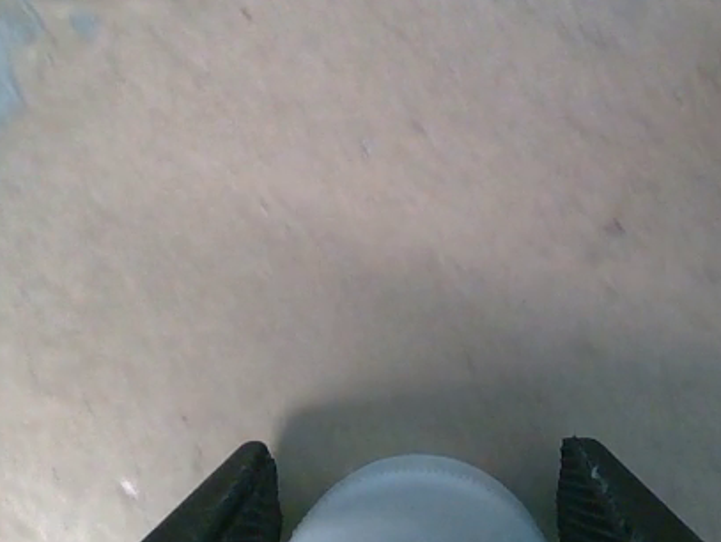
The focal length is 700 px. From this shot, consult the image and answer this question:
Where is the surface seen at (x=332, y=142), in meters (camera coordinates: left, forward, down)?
(0.004, 0.106, -0.020)

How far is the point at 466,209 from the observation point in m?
0.103

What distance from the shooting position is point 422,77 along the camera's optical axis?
0.347 feet

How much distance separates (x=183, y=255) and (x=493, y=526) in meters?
0.059

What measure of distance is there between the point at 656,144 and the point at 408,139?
3.8 centimetres

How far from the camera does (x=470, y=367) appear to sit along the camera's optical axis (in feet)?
0.330

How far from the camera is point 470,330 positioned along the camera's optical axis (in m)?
0.101

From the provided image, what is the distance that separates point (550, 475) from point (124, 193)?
0.248ft

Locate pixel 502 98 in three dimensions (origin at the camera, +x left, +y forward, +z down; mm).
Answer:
(-22, 104, -26)

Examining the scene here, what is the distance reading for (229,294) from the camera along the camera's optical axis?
105 mm

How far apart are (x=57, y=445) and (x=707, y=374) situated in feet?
0.312

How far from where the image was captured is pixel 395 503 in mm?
94

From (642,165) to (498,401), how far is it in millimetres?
41

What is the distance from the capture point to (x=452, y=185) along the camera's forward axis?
0.340 feet

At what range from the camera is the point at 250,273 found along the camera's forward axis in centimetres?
10.5

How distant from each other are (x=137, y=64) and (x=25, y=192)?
0.026 meters

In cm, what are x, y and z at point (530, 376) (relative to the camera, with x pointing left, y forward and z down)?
(-2.5, 10.0, 1.5)

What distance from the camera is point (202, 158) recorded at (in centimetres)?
10.8
